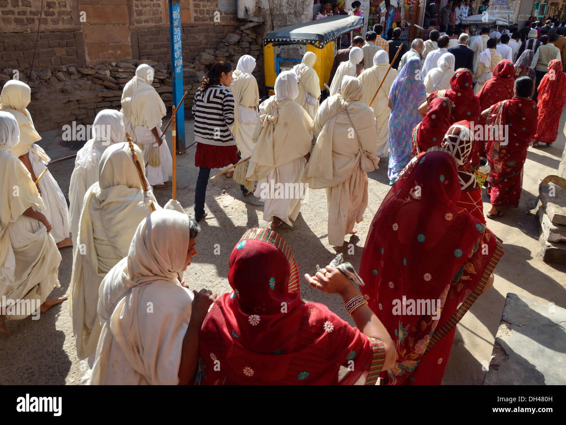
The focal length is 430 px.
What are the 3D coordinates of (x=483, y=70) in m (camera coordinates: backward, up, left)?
(-9.58, 3.20, -4.51)

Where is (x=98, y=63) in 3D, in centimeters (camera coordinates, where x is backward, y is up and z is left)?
(-965, 337, 418)

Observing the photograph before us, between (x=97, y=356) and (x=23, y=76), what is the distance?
8.83 metres

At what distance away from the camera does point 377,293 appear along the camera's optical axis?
277 centimetres

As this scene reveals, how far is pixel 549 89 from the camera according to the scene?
791cm

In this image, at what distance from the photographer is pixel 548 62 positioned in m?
9.85

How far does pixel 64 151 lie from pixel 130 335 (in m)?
7.05

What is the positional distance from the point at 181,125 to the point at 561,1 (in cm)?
2420

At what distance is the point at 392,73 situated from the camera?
25.5 feet

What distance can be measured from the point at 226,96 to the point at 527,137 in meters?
3.77

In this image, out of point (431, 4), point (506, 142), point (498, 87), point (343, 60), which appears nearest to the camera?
point (506, 142)

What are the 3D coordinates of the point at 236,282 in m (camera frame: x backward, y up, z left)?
(-1.56, -0.26, 0.17)

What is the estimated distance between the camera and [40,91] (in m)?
8.70

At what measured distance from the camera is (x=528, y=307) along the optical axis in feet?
10.3

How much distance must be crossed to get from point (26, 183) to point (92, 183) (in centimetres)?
50

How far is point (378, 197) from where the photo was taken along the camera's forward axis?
6.21 m

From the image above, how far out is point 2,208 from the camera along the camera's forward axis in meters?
3.16

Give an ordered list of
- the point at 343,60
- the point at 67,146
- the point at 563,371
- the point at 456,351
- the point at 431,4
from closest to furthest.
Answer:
the point at 563,371 < the point at 456,351 < the point at 67,146 < the point at 343,60 < the point at 431,4

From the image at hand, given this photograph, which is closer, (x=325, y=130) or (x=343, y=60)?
(x=325, y=130)

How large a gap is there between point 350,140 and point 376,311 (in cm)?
216

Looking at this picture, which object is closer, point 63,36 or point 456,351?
point 456,351

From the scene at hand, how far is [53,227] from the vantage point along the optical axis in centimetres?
460

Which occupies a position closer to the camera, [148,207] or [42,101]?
[148,207]
